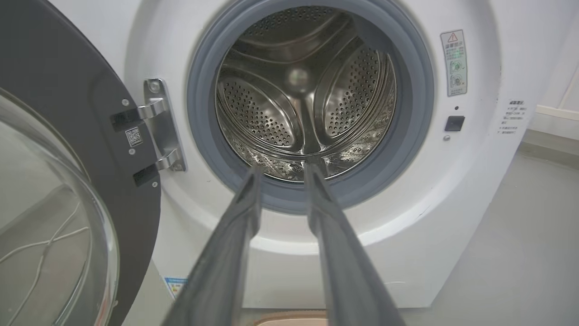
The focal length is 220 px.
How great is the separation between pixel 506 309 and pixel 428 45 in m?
0.692

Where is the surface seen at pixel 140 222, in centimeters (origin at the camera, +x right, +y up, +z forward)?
(-19.5, -8.6, 29.2)

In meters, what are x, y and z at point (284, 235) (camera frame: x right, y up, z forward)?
(-0.006, -0.149, 0.426)

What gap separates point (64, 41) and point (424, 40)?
0.377 m

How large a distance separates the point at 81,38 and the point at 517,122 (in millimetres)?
520

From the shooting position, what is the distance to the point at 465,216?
372mm

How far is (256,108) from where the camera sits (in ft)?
2.344

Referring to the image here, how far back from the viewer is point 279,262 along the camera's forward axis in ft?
1.437

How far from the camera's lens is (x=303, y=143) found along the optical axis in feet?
2.501

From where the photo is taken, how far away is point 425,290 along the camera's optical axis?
0.484 metres

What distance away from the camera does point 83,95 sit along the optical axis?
0.211 m

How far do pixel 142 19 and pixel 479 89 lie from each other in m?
0.429

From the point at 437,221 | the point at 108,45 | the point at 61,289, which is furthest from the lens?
the point at 437,221

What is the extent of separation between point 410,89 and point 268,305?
21.08 inches

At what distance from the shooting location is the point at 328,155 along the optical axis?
74.5 cm

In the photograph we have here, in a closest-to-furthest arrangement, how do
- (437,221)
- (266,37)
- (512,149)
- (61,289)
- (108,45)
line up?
(61,289), (108,45), (512,149), (437,221), (266,37)

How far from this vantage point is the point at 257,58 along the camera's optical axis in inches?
24.73

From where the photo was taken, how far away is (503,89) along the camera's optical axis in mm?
269

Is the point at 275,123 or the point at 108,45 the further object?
the point at 275,123

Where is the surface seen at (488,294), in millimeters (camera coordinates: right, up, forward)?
(530, -361, 561)

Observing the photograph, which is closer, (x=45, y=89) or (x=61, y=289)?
(x=45, y=89)

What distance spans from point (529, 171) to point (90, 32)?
5.358 feet

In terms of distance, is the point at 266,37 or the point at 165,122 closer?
the point at 165,122
